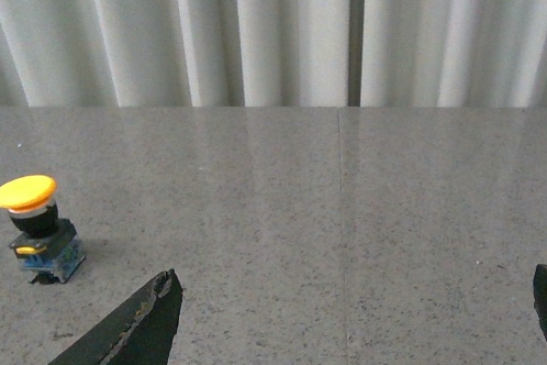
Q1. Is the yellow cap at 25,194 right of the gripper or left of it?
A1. left

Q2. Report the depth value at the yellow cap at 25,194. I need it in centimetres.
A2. approximately 30 centimeters

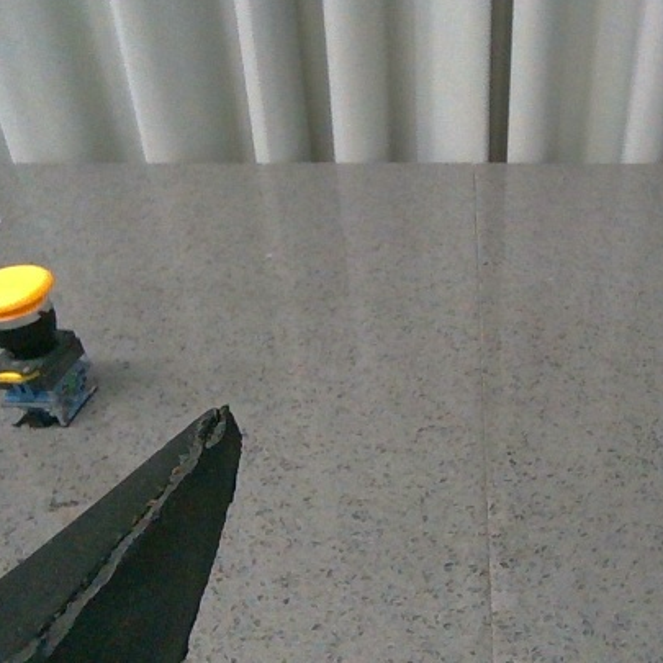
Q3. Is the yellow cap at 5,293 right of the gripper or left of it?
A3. left

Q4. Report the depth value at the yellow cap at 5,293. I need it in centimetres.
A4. approximately 30 centimeters

